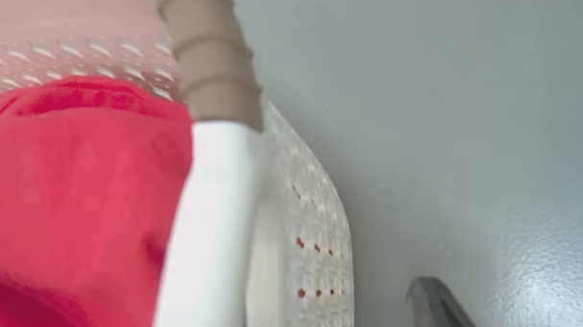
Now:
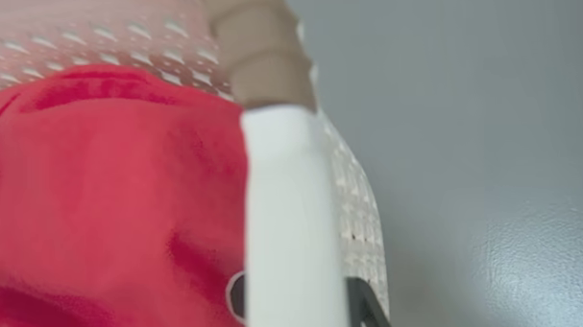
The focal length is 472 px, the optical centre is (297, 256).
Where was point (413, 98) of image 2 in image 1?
[422, 23]
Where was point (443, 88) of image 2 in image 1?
[469, 6]
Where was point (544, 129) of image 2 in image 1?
out of view
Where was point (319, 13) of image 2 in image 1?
out of view
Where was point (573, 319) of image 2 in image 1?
out of view
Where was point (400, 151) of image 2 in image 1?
[399, 106]
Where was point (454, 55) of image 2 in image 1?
out of view
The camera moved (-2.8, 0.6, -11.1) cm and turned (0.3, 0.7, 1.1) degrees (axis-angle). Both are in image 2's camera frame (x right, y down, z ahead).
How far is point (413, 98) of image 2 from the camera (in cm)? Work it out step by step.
Match in image 1: (422, 23)
Lens distortion: small
With the camera's turn undone = (422, 23) rotated by (-0.3, -0.7, -1.1) degrees = (411, 24)
Disparity in y = 24 - 98 = -74 px
Pixels from centre = 24 - 256 = -232 px
Depth = (focal length × move down - pixels from centre × move ahead) / disparity = (472 × 0.6 - (-232) × (-11.1)) / (-74) = (283.2 - 2575.2) / (-74) = -2292 / (-74) = 31.0 cm
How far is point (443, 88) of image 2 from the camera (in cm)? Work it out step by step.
Match in image 1: (469, 6)
Lens distortion: small
With the camera's turn undone = (469, 6) rotated by (-0.3, -0.7, -1.1) degrees = (457, 7)
Disparity in y = 7 - 88 = -81 px
Pixels from centre = 7 - 256 = -249 px
Depth = (focal length × move down - pixels from centre × move ahead) / disparity = (472 × 0.6 - (-249) × (-11.1)) / (-81) = (283.2 - 2763.9) / (-81) = -2480.7 / (-81) = 30.6 cm
